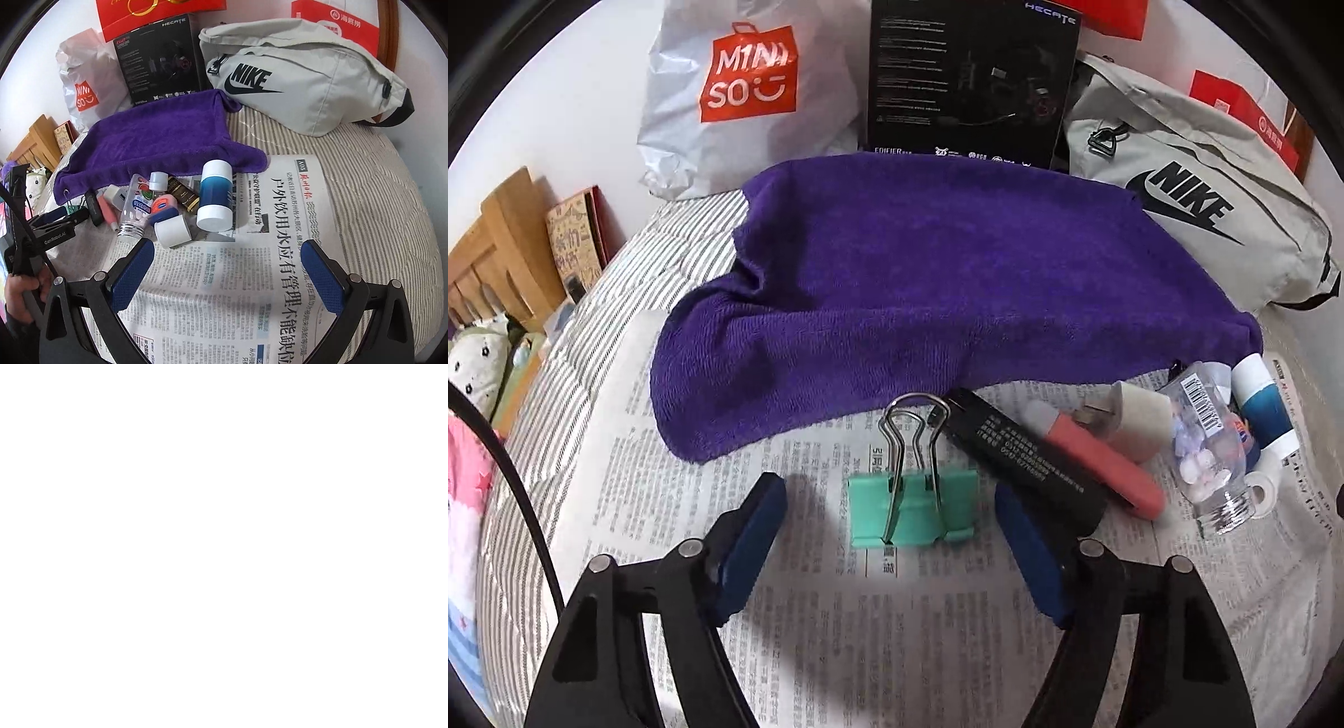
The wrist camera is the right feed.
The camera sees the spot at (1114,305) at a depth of 19cm.
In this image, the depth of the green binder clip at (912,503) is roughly 10cm.
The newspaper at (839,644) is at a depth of 9cm.
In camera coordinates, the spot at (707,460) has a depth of 12cm.
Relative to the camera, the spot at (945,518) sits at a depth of 11cm.
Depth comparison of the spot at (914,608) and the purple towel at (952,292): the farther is the purple towel at (952,292).
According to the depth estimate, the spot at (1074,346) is 13cm from the camera.
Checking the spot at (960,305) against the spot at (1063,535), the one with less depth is the spot at (1063,535).
